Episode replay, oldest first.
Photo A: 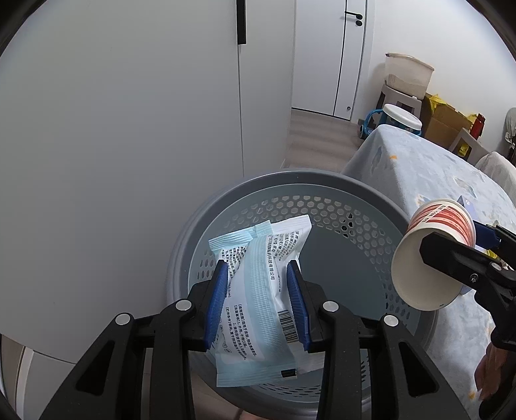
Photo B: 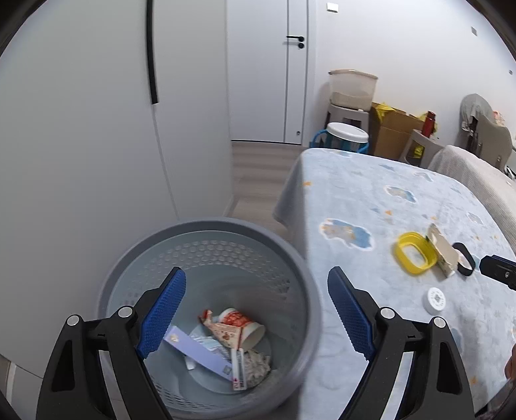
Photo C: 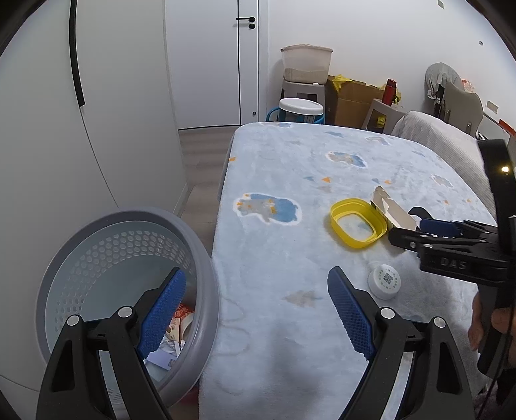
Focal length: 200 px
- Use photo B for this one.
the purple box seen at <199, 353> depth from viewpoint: 0.272 m
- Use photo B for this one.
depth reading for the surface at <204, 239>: 0.300 m
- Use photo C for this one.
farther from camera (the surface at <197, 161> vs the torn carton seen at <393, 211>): the surface at <197, 161>
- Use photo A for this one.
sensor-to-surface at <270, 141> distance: 0.670 m
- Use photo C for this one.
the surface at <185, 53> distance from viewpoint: 1.256 m
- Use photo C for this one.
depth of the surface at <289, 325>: 0.158 m
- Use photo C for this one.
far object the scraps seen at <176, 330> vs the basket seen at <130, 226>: the scraps
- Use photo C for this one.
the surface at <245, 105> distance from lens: 1.622 m
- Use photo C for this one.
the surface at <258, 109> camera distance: 1.657 m
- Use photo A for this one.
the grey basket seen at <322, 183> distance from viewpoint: 0.254 m
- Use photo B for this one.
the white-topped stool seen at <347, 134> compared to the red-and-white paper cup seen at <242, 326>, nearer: the red-and-white paper cup
